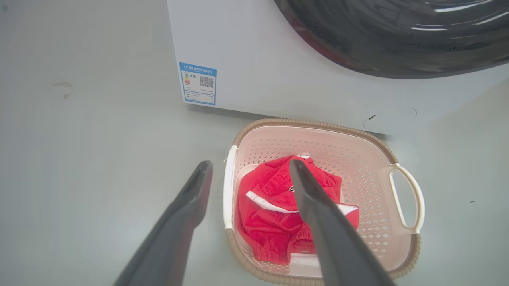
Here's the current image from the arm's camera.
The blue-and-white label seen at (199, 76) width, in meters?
approximately 0.068 m
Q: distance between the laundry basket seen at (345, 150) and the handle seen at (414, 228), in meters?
approximately 0.175 m
